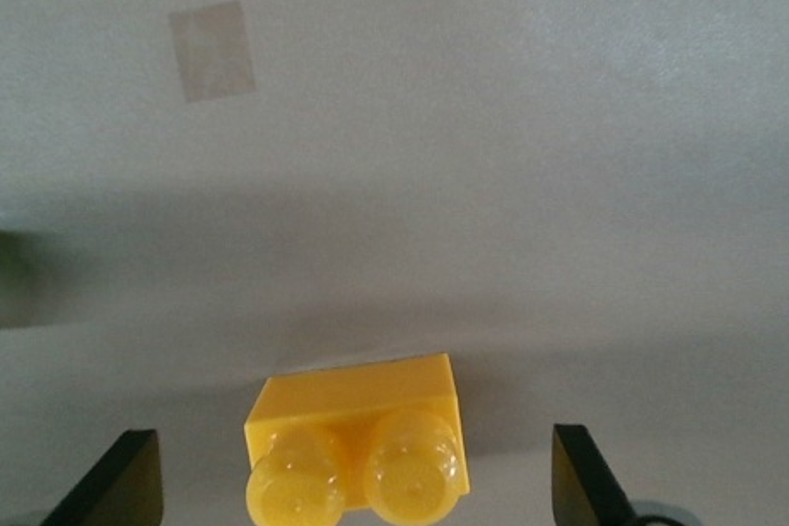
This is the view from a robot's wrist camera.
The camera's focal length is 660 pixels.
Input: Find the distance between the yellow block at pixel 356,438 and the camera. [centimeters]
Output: Approx. 19.1 centimeters.
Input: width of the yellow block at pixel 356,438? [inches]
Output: Approx. 2.3 inches.
